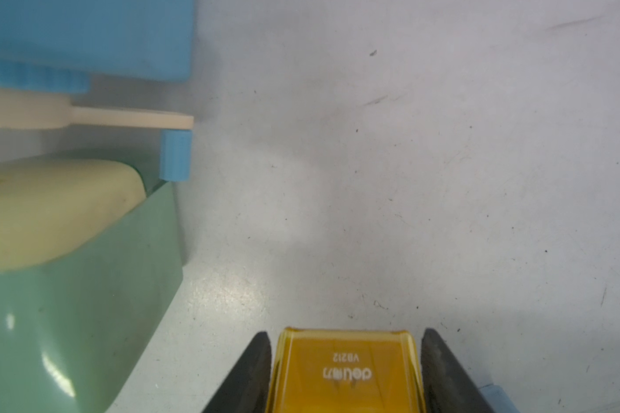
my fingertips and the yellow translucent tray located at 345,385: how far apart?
I'd put it at 2.2 centimeters.
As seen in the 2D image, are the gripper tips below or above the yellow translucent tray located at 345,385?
In the 2D image, the gripper tips are above the yellow translucent tray located at 345,385.
